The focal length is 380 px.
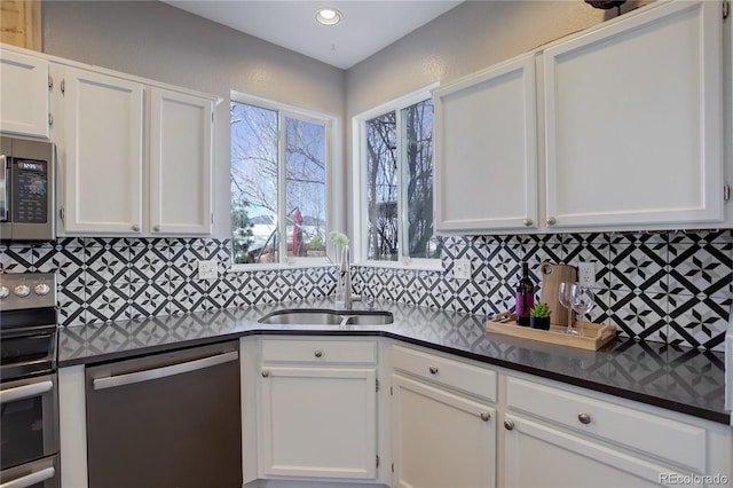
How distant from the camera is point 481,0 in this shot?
2168 mm

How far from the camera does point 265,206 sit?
9.03 feet

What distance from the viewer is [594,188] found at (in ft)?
4.75

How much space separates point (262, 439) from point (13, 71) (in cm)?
196

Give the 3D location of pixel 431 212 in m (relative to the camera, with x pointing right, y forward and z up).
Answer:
(0.43, 2.53, 0.21)

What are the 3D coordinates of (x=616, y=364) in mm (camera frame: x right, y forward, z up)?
(866, 1318, -418)

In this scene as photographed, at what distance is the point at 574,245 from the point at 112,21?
8.77 ft

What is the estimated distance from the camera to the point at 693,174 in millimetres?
1228

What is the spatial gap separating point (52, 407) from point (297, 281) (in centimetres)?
158

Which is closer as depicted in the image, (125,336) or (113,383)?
(113,383)

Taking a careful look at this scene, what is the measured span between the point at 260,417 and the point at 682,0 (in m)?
2.37

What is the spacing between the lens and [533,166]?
5.27 feet

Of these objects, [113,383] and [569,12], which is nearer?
[113,383]

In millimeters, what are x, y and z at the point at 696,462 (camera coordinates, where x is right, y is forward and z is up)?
(862, 994, -569)

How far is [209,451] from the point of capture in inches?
68.8

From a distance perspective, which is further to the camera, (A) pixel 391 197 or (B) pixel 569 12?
(A) pixel 391 197

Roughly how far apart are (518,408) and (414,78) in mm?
2094

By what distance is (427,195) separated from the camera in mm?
2570

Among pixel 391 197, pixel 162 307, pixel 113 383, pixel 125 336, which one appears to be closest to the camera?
pixel 113 383

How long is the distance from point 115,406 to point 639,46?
7.81 feet

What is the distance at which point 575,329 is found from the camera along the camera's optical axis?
1.67m

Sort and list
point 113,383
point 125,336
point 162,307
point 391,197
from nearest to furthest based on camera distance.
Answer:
point 113,383 → point 125,336 → point 162,307 → point 391,197

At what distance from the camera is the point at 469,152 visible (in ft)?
6.06
